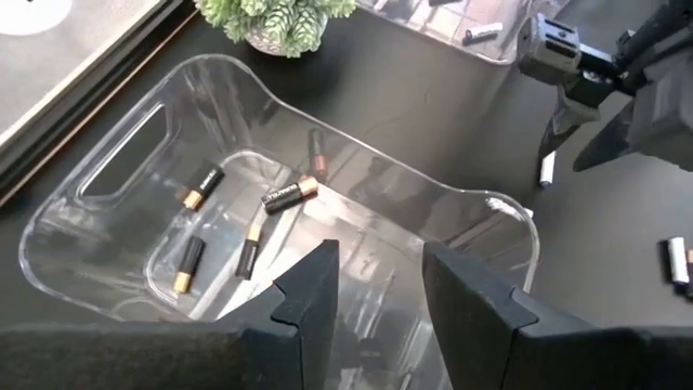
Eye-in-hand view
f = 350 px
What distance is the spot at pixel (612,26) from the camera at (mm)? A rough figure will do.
432
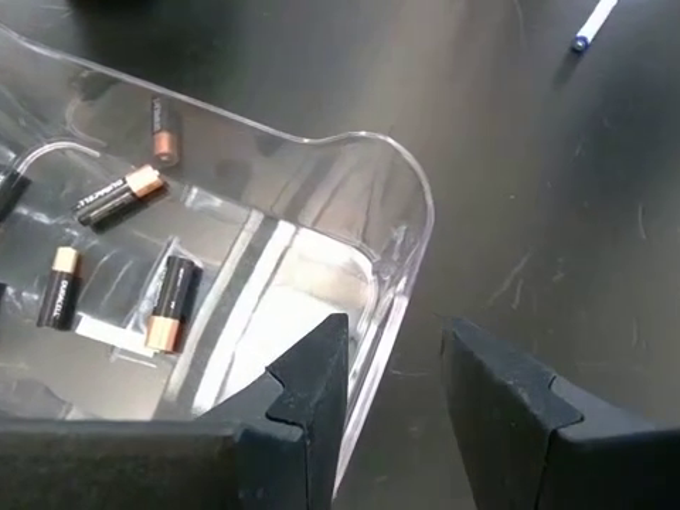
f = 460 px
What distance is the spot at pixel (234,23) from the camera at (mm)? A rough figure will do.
307
